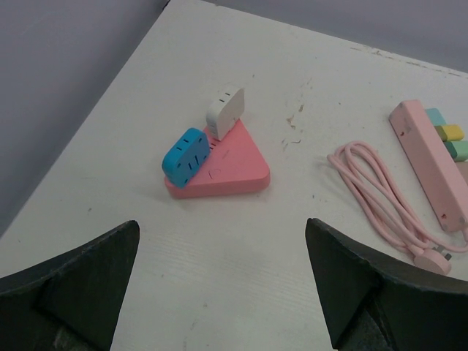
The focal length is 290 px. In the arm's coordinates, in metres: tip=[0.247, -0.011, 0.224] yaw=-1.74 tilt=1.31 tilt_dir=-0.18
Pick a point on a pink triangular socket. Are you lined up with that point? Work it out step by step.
Pink triangular socket: pixel (236, 168)
Where the gripper would land if lowered vertically: (221, 279)
Offset right in the picture ≈ 0.015 m
Offset up in the picture ≈ 0.127 m
Picture right, in the arm's axes = (cos(yaw), sin(yaw)) = (cos(-1.74), sin(-1.74)) = (-0.168, -0.986)
Picture up, in the arm's axes = (-sin(yaw), cos(yaw)) = (0.986, -0.168)
Move = offset right × picture right + offset up × picture up = 0.015 × (-0.168, -0.986) + 0.127 × (0.986, -0.168) = (0.123, -0.036) m
Target = tip + move = (0.247, -0.011) + (0.123, -0.036) = (0.370, -0.047) m
Distance to move = √(0.123² + (-0.036)²) = 0.128 m
Lined up (within 0.02 m)? 0.128 ≥ 0.02, so no
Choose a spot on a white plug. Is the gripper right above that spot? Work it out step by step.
White plug: pixel (227, 109)
Where the gripper would land if lowered vertically: (221, 279)
Offset right in the picture ≈ 0.001 m
Offset up in the picture ≈ 0.188 m
Picture right, in the arm's axes = (cos(yaw), sin(yaw)) = (cos(-1.74), sin(-1.74)) = (-0.168, -0.986)
Picture up, in the arm's axes = (-sin(yaw), cos(yaw)) = (0.986, -0.168)
Move = offset right × picture right + offset up × picture up = 0.001 × (-0.168, -0.986) + 0.188 × (0.986, -0.168) = (0.185, -0.033) m
Target = tip + move = (0.247, -0.011) + (0.185, -0.033) = (0.432, -0.044) m
Distance to move = √(0.185² + (-0.033)²) = 0.188 m
Lined up (within 0.02 m)? 0.188 ≥ 0.02, so no
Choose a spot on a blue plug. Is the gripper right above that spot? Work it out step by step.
Blue plug: pixel (189, 153)
Where the gripper would land if lowered vertically: (221, 279)
Offset right in the picture ≈ -0.040 m
Offset up in the picture ≈ 0.124 m
Picture right, in the arm's axes = (cos(yaw), sin(yaw)) = (cos(-1.74), sin(-1.74)) = (-0.168, -0.986)
Picture up, in the arm's axes = (-sin(yaw), cos(yaw)) = (0.986, -0.168)
Move = offset right × picture right + offset up × picture up = -0.040 × (-0.168, -0.986) + 0.124 × (0.986, -0.168) = (0.129, 0.019) m
Target = tip + move = (0.247, -0.011) + (0.129, 0.019) = (0.376, 0.008) m
Distance to move = √(0.129² + 0.019²) = 0.130 m
Lined up (within 0.02 m)? 0.130 ≥ 0.02, so no
